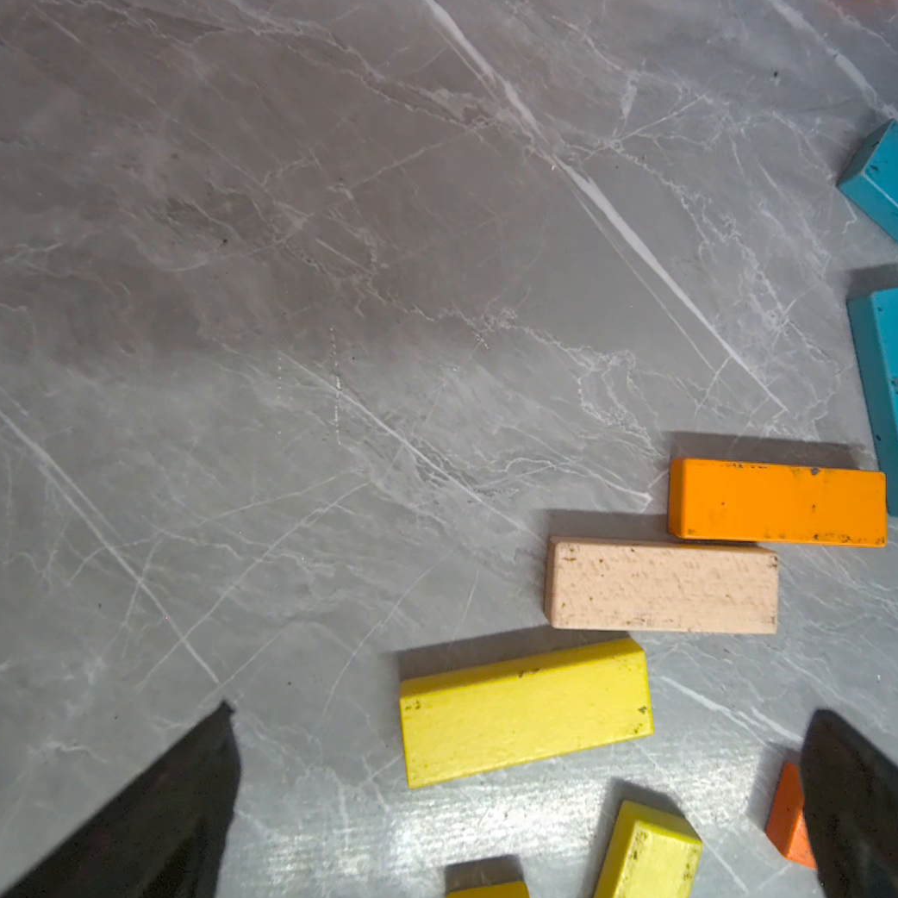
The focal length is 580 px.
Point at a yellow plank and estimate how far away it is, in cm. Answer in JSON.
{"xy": [643, 890], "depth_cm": 20.5}
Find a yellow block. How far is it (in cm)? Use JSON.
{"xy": [488, 718], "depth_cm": 19.9}
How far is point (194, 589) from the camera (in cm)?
19.9
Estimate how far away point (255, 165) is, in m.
0.210
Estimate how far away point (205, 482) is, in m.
0.202
